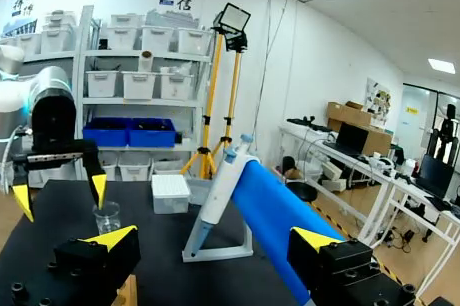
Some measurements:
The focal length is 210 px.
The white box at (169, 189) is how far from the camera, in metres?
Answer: 0.598 metres, roughly.
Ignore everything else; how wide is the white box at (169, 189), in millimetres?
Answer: My estimate is 102 millimetres.
